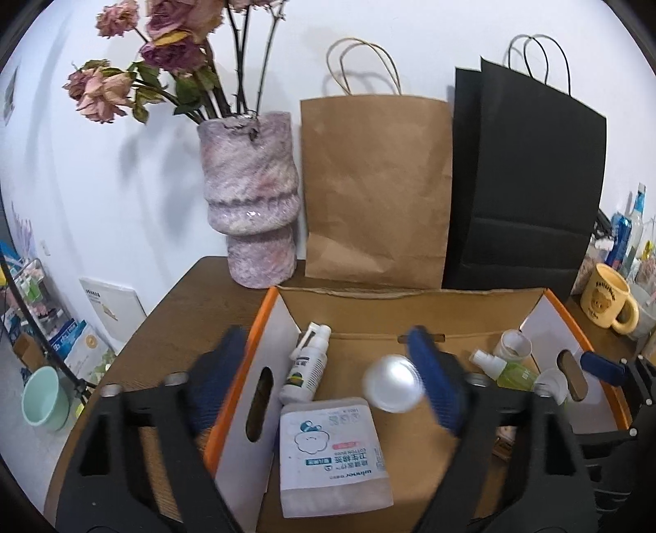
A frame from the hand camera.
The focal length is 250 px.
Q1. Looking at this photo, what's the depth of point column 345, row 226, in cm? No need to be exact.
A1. 34 cm

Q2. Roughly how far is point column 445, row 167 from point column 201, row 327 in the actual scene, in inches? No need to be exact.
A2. 15 in

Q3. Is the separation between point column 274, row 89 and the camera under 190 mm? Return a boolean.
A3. false

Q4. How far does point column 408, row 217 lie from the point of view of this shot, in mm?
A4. 310 mm

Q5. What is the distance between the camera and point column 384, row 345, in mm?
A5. 259 mm

